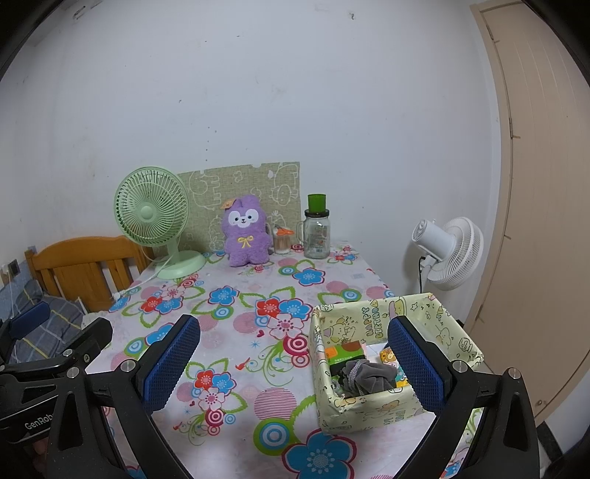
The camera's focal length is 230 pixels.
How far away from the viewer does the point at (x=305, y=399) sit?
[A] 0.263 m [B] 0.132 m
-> A
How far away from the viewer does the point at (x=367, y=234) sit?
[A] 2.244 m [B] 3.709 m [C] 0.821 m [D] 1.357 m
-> C
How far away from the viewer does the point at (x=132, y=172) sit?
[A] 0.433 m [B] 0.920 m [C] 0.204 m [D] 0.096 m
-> A
